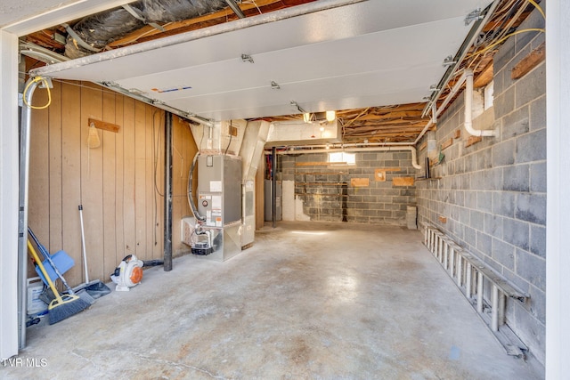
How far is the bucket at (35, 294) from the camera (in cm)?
214.8
